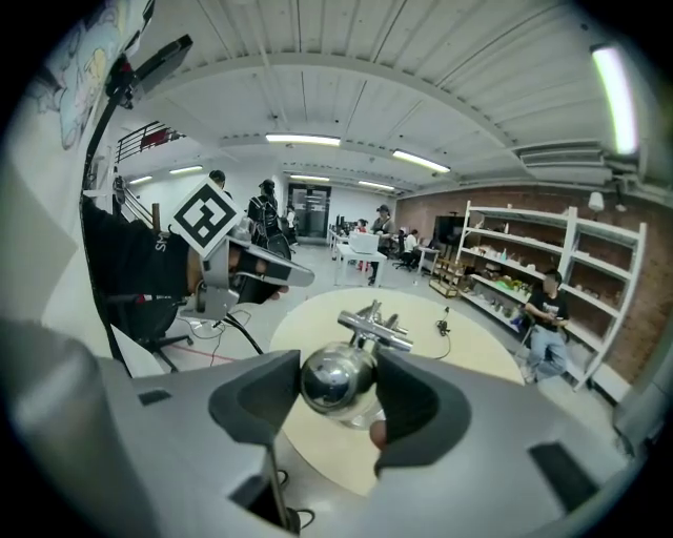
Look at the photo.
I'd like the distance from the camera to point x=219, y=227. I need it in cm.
Roughly 15.4 cm.
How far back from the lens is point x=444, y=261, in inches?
Somewhere near 120.5 in.
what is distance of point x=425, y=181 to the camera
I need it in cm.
Roughly 413.6 cm.
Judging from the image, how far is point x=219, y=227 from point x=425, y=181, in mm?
Around 5591 mm, point to point.
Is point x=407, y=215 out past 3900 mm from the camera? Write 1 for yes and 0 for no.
1
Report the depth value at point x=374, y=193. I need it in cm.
It's roughly 497.2 cm from the lens.
